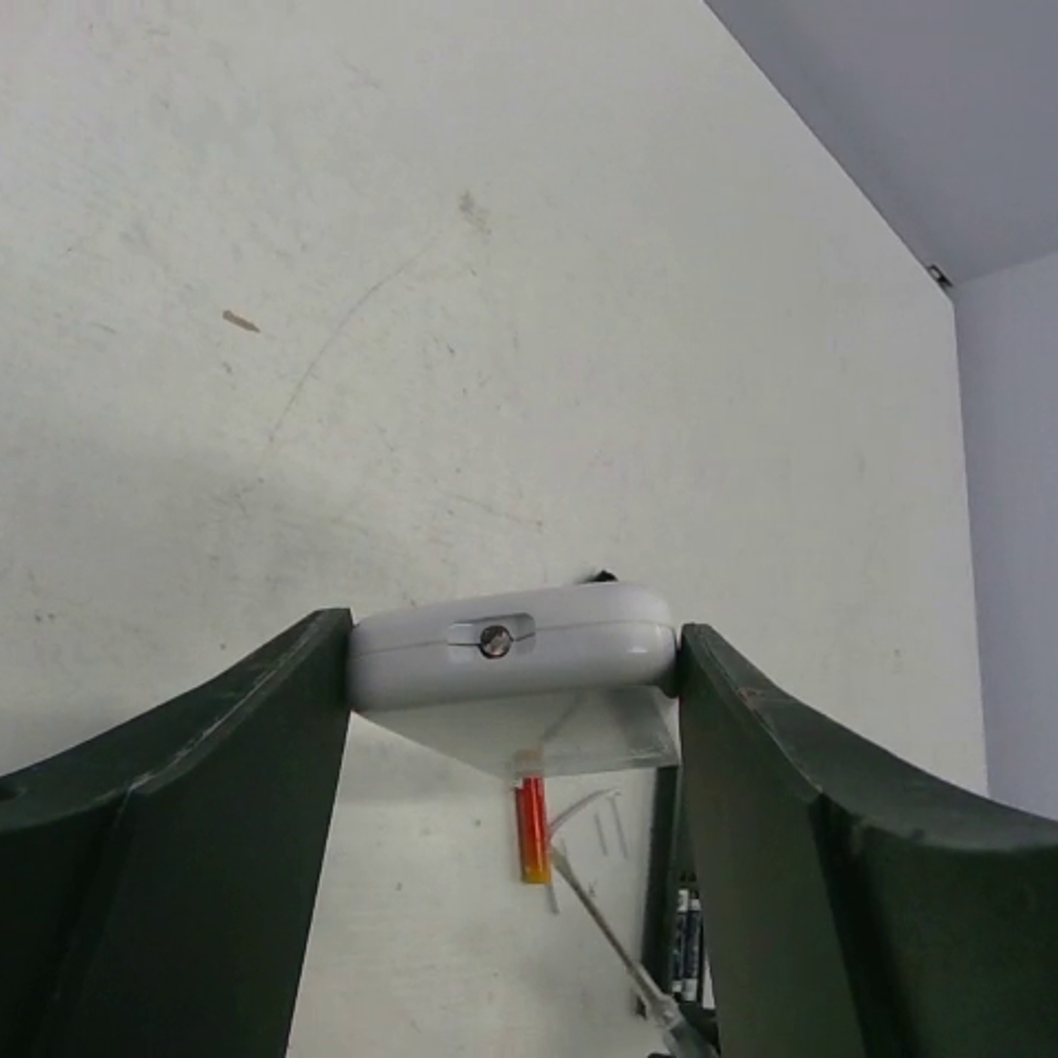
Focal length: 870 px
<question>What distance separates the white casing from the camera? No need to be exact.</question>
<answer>~13 cm</answer>
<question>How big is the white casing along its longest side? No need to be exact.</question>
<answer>~5 cm</answer>
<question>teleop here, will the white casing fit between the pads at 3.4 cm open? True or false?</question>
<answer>true</answer>
